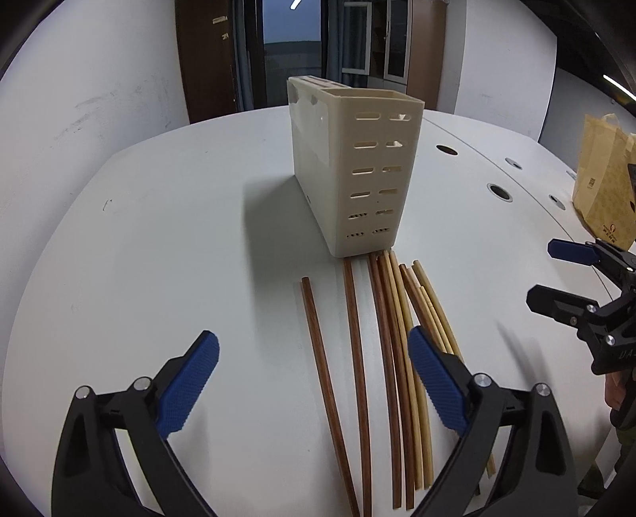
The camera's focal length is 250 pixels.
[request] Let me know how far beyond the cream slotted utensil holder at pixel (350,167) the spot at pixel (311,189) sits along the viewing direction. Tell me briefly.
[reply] Approximately 0.100 m.
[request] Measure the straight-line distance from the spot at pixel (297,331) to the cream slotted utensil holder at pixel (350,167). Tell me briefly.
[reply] approx 0.144 m
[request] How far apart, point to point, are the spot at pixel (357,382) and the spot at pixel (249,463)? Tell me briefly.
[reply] Around 0.109 m, point to point.
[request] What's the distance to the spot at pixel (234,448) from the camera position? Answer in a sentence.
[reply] The spot at pixel (234,448) sits about 0.144 m away.
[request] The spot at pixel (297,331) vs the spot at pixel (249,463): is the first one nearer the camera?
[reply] No
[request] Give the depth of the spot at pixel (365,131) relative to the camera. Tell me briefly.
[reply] Roughly 0.161 m from the viewpoint.
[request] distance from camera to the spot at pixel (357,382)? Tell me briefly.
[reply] Close to 0.178 m.
